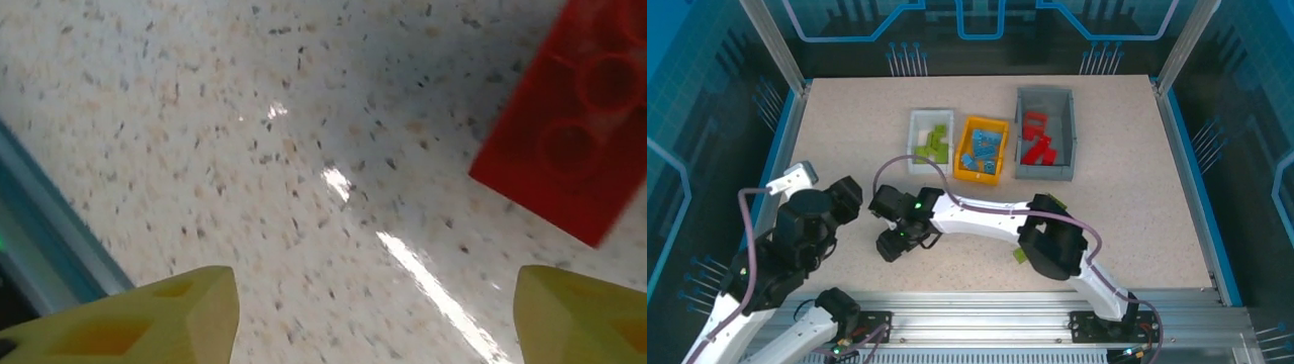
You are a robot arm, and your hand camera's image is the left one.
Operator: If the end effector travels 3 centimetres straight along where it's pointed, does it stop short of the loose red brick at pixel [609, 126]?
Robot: no
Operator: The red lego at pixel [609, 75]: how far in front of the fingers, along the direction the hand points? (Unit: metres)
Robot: ~0.022 metres
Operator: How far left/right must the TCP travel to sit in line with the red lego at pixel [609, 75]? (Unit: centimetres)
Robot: right: 4.8 centimetres
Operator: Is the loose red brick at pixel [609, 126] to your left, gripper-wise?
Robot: no
